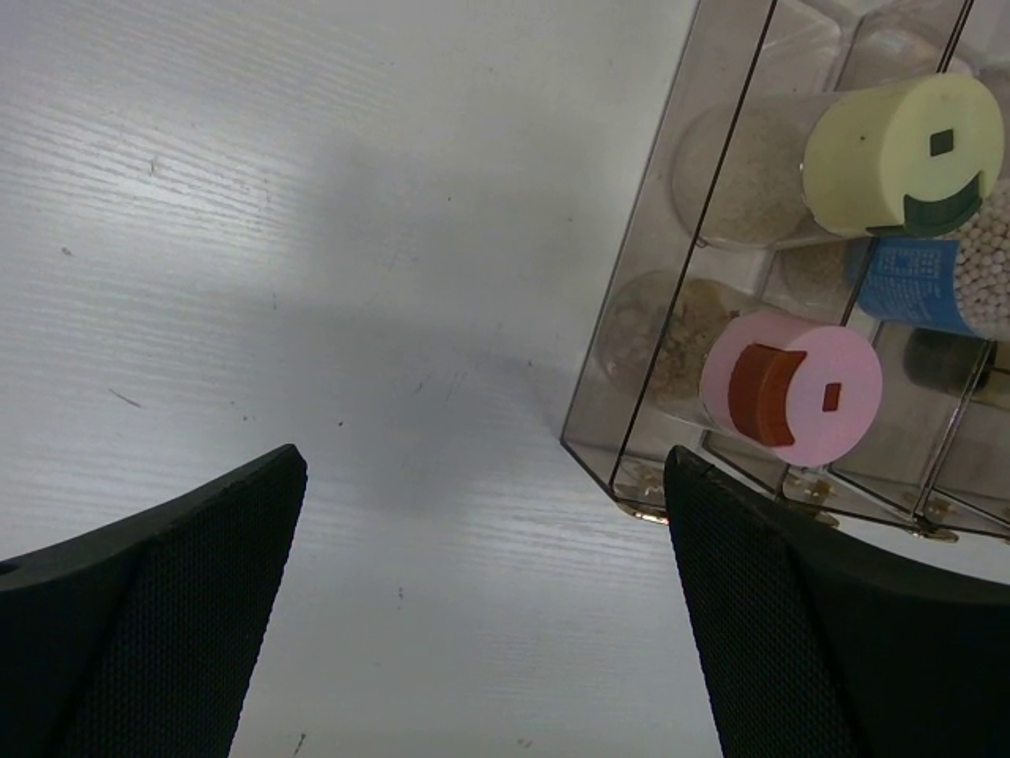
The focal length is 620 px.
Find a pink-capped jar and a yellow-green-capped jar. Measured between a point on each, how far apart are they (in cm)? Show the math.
Pink-capped jar: pixel (789, 387), depth ≈ 19.1 cm
Yellow-green-capped jar: pixel (903, 155), depth ≈ 18.0 cm
Gap across the image ≈ 7.4 cm
Depth gap = 19.1 - 18.0 = 1.1 cm
Total distance = sqrt(gap across the image^2 + depth gap^2) = sqrt(7.4^2 + 1.1^2) = 7.5 cm
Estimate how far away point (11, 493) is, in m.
0.237
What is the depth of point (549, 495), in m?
0.302
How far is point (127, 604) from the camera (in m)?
0.082
